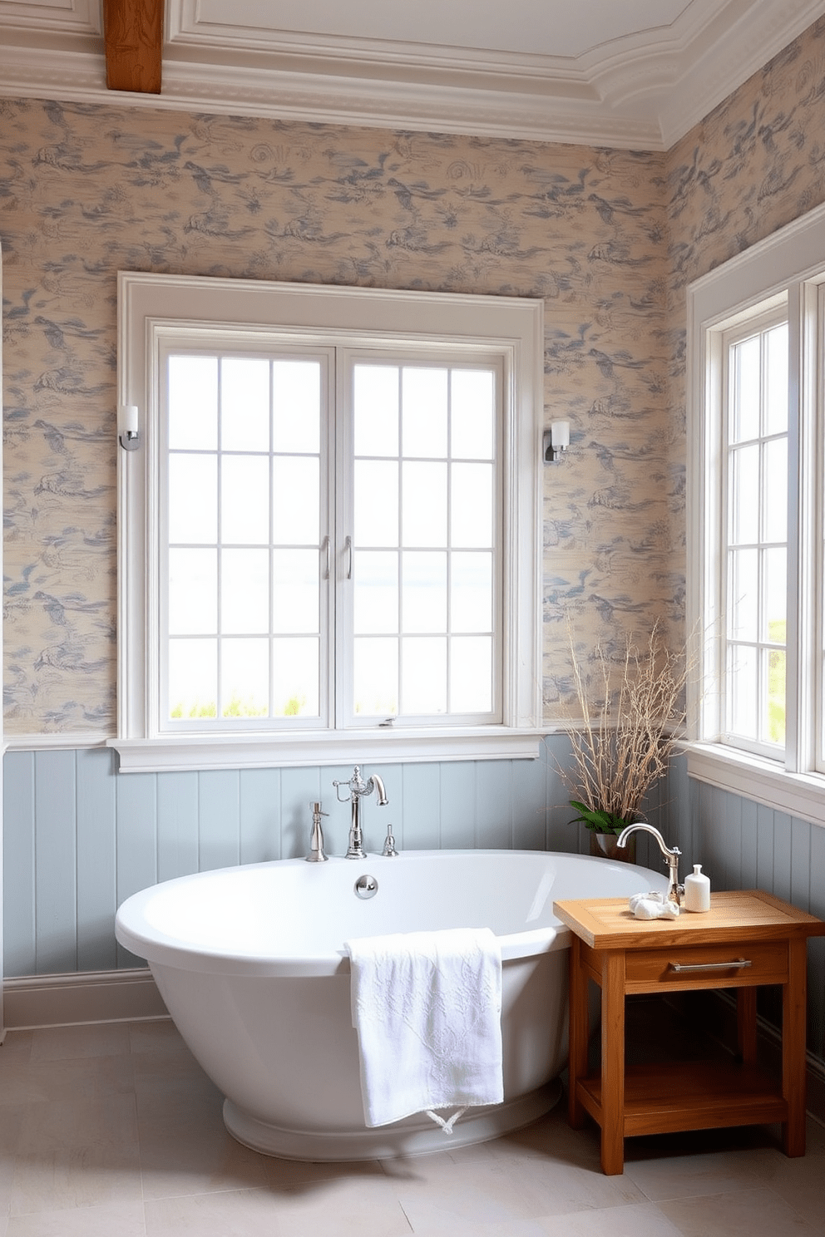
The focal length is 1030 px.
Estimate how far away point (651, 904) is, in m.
2.51
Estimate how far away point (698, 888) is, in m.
2.56
